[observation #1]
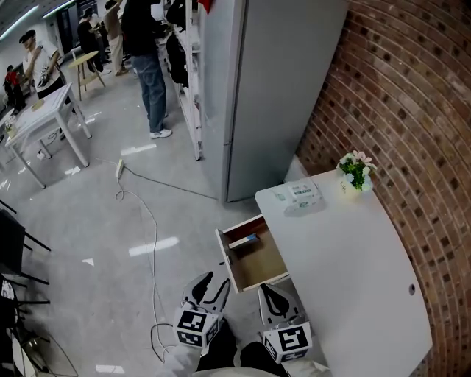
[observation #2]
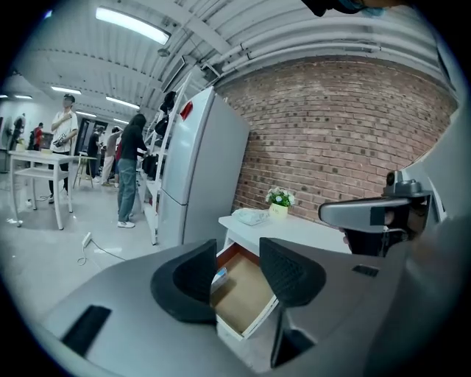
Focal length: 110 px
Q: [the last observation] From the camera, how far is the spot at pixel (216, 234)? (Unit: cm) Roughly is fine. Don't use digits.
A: one hundred centimetres
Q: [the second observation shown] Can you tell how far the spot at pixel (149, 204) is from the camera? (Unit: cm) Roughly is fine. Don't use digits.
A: one hundred fifty-two centimetres
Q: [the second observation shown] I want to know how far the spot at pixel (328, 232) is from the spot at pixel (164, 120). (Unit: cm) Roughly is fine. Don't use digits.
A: one hundred sixty centimetres
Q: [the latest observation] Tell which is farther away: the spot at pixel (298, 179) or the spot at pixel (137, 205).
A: the spot at pixel (137, 205)
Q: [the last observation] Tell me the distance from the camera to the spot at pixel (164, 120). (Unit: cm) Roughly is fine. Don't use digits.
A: eighty-nine centimetres
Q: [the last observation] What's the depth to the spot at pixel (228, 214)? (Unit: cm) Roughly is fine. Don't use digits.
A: one hundred nine centimetres
